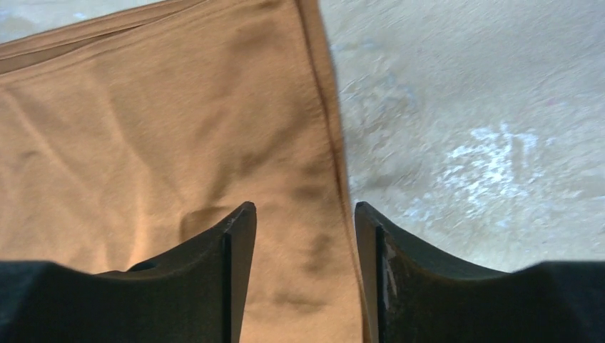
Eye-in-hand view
In terms of distance from the camera, by what margin does the point at (x=353, y=112) exceed the point at (x=407, y=249), in mm? Digits only. 62
From where this photo was taken, how far away is the point at (x=88, y=46), in mm? Digits only. 166
Which one's further back, the point at (x=85, y=221) or the point at (x=478, y=191)? point at (x=85, y=221)
